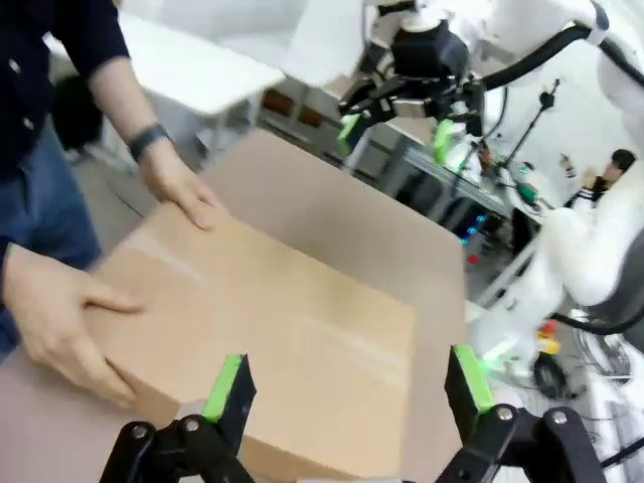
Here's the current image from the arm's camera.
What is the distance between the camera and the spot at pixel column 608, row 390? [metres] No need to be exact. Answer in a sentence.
That's 0.8 metres.
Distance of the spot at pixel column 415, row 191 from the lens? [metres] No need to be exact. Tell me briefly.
Approximately 1.9 metres.
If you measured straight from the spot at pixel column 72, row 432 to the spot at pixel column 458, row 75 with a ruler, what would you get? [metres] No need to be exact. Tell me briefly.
About 0.5 metres.
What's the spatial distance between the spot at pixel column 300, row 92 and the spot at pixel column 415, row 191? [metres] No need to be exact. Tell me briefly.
Roughly 1.7 metres in a straight line.
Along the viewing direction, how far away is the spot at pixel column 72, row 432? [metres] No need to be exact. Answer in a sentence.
The camera is 0.3 metres from the spot at pixel column 72, row 432.
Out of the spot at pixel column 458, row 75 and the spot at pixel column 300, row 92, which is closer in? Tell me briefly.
Looks like the spot at pixel column 458, row 75.
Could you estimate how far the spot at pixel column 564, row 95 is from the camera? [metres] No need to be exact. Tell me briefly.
Close to 2.3 metres.
